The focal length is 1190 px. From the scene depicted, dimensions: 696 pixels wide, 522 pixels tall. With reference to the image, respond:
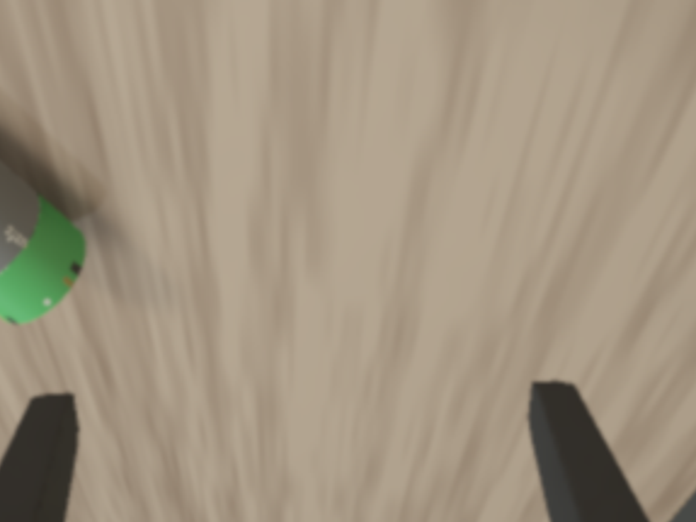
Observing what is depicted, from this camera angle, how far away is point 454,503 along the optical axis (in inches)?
14.54

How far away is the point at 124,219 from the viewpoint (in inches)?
10.35

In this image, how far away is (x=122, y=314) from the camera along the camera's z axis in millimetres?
305

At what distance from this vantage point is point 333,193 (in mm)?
236

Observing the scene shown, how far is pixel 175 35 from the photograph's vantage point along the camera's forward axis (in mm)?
204

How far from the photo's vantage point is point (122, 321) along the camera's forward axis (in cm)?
30.9

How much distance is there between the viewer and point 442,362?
11.43 inches

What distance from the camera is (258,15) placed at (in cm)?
19.5

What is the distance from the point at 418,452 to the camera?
34.1 centimetres
